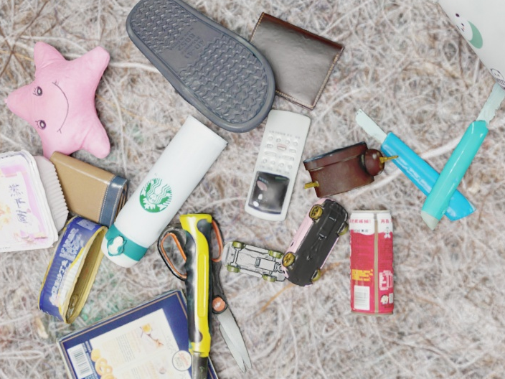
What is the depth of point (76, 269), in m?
0.909
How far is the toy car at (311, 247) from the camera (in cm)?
86.6
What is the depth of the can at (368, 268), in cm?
84.6
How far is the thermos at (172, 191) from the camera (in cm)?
90.4
